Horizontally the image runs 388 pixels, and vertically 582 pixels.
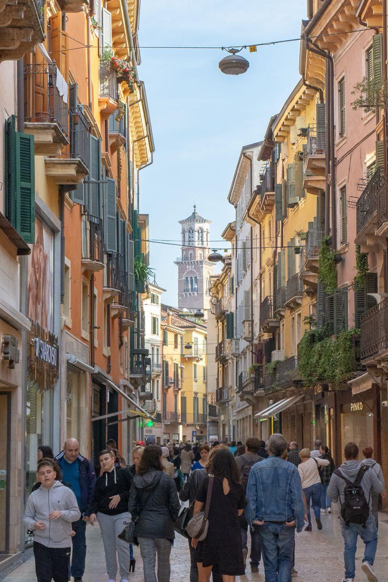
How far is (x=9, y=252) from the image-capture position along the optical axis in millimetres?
14055

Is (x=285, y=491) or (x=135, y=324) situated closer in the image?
(x=285, y=491)

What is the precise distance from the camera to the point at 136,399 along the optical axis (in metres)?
50.2

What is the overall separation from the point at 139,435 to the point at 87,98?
3539 cm

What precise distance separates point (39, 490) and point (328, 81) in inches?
977

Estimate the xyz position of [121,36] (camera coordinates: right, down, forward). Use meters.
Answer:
(-2.38, -8.33, 32.89)

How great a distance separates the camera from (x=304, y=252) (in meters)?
37.4

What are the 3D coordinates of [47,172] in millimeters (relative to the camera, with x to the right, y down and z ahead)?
(-2650, -2143, 18130)

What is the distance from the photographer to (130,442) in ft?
140

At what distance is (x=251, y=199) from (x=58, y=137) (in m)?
37.4

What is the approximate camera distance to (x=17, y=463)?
14840 millimetres

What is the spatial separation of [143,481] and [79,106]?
38.3ft

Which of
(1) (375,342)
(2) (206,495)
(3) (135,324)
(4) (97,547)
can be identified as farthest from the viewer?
(3) (135,324)

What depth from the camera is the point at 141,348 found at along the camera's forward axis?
46.3 meters

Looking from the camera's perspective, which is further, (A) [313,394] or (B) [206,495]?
(A) [313,394]

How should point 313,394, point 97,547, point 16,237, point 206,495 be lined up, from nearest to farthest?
point 206,495 < point 16,237 < point 97,547 < point 313,394

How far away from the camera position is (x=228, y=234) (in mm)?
73126

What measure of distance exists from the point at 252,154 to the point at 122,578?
49.5 meters

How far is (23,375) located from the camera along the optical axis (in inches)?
609

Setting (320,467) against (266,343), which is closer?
(320,467)

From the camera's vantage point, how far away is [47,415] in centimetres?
1868

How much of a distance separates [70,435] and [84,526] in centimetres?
996

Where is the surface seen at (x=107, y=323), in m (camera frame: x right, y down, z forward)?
(-2.68, 1.00, 31.13)
